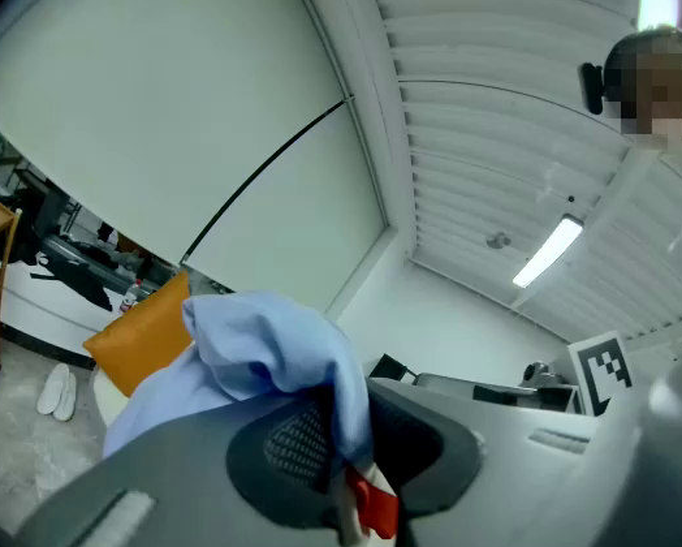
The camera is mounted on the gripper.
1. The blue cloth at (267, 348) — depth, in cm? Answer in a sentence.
Seen from the camera, the blue cloth at (267, 348) lies at a depth of 8.5 centimeters.
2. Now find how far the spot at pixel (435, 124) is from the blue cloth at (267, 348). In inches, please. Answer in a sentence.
Measured in 3D, the distance from the blue cloth at (267, 348) to the spot at pixel (435, 124) is 83.1 inches.
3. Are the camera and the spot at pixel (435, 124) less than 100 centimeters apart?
nope
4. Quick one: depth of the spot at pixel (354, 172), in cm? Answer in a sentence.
From the lens, the spot at pixel (354, 172) is about 184.4 centimeters away.
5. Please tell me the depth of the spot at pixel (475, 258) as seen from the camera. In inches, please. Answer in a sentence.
The spot at pixel (475, 258) lies at roughly 96.3 inches from the camera.
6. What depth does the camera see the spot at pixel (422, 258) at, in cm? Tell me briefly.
The spot at pixel (422, 258) sits 315.0 centimeters from the camera.
